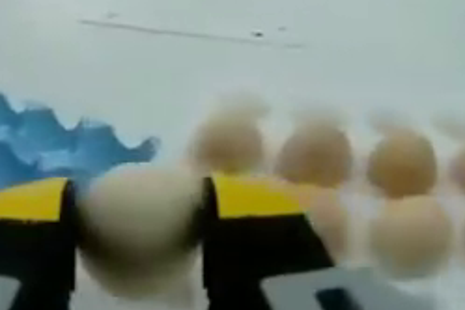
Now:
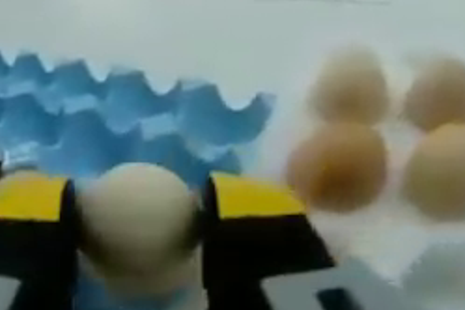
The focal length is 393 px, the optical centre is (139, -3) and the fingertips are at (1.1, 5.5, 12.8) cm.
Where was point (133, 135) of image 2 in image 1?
[35, 166]
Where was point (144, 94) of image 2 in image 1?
[53, 128]
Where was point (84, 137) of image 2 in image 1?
out of view
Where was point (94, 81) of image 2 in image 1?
[13, 112]
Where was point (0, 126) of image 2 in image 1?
out of view
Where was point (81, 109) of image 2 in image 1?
out of view
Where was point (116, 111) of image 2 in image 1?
[26, 142]
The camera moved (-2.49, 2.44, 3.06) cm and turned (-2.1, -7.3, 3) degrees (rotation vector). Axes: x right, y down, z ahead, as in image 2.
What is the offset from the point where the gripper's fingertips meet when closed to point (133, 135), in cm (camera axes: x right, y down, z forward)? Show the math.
Match in image 1: (35, 166)
Lens distortion: too large to triangulate
Depth ≈ 18.8 cm
Right of the camera ≈ -0.3 cm
Down from the camera ≈ 6.9 cm
Offset = (right, down, depth) - fingertips = (-0.3, 6.9, 18.8) - (1.1, 5.5, 12.8) = (-1.4, 1.4, 6.0) cm
Is that point where the fingertips would close? no
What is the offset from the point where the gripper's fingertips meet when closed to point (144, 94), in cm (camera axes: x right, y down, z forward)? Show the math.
Match in image 1: (53, 128)
Lens distortion: too large to triangulate
Depth ≈ 23.3 cm
Right of the camera = (x - centre x) · depth / focal length = (144 - 139) · 23.3 / 393 = 0.3 cm
Down from the camera = (y - centre y) · depth / focal length = (94 - (-3)) · 23.3 / 393 = 5.8 cm
Offset = (right, down, depth) - fingertips = (0.3, 5.8, 23.3) - (1.1, 5.5, 12.8) = (-0.8, 0.3, 10.5) cm
Is that point where the fingertips would close? no
